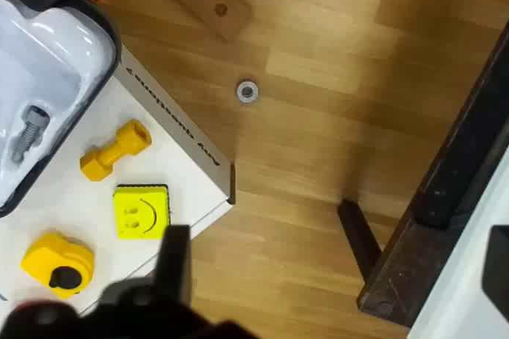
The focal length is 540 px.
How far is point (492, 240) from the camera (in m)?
0.156
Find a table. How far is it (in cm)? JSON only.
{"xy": [327, 15], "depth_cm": 57.9}
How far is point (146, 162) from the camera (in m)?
0.524
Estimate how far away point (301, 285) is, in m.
0.705
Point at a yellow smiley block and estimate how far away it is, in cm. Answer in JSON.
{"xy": [141, 212], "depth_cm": 52.4}
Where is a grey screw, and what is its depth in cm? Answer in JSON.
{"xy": [31, 131], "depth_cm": 48.1}
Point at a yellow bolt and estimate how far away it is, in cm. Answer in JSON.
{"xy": [116, 150], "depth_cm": 50.4}
